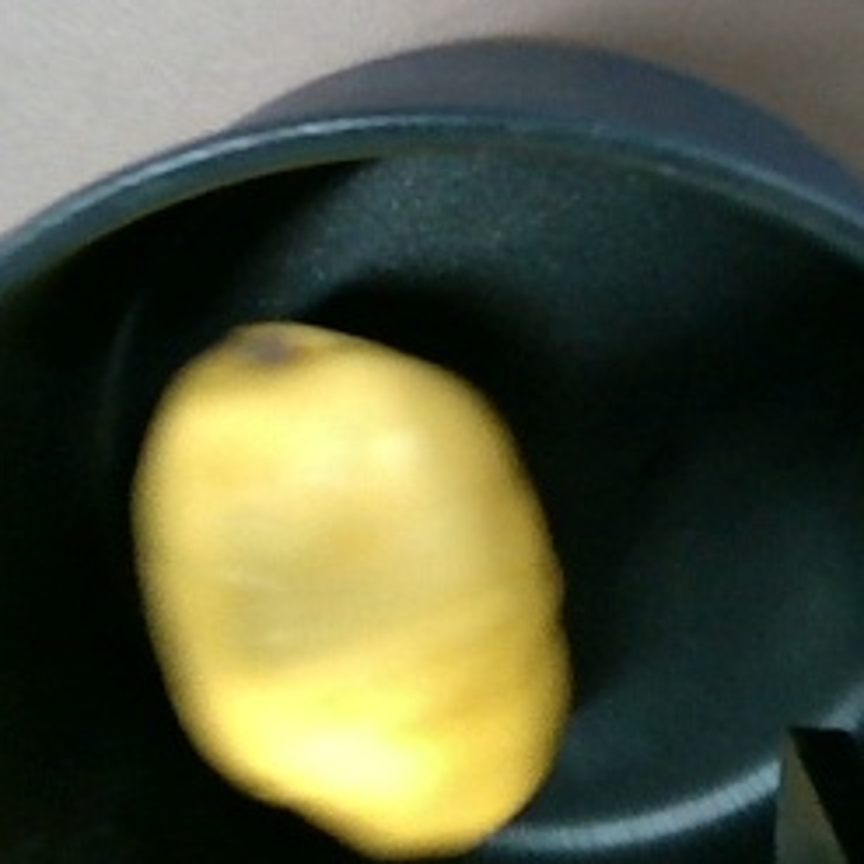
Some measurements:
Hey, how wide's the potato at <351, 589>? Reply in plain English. The potato at <351, 589> measures 6.0 centimetres across.
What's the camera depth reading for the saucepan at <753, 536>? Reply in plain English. From the lens, the saucepan at <753, 536> is about 23.0 centimetres away.
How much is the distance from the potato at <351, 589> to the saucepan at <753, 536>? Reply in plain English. distance from the potato at <351, 589> to the saucepan at <753, 536> is roughly 7.8 centimetres
